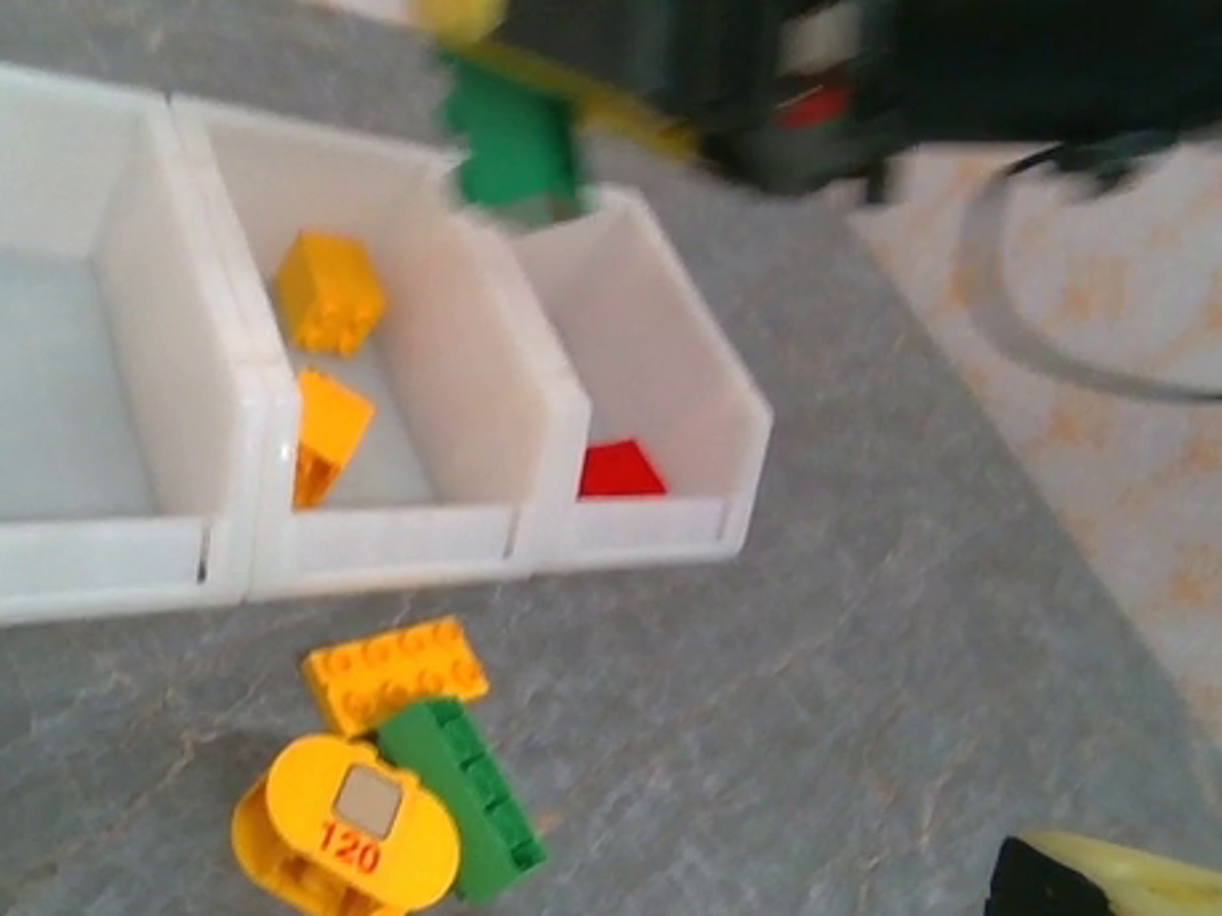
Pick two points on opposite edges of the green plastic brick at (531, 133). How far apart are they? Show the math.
Actual size ≈ 2.4 cm
Edge pixels: (465, 145), (572, 126)
Size in the image = sqrt((572 - 465)^2 + (145 - 126)^2) = 109 px
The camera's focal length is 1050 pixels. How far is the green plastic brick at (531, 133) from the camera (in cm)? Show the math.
Depth = focal length * actual size / size in the image = 1050 * 2.4 / 109 = 23.1 cm
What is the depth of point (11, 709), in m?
0.305
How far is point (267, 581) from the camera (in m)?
0.335
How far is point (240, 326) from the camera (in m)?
0.328
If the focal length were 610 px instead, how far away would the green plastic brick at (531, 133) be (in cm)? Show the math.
Depth = focal length * actual size / size in the image = 610 * 2.4 / 109 = 13.4 cm
